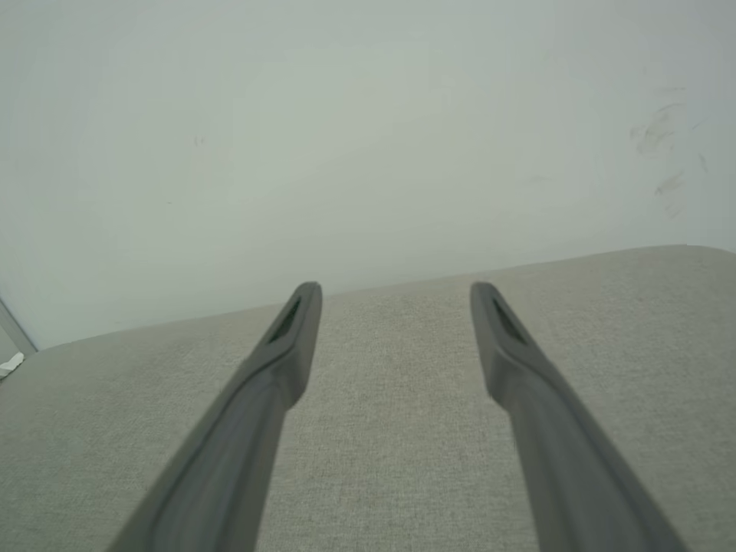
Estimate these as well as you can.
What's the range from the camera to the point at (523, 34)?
Around 515 mm.
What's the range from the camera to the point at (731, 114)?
Around 508 mm.
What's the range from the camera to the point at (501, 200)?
Around 621 mm.
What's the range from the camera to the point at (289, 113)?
Around 615 mm.
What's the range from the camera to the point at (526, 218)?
Around 628 mm.
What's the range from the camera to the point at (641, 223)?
Around 599 mm.
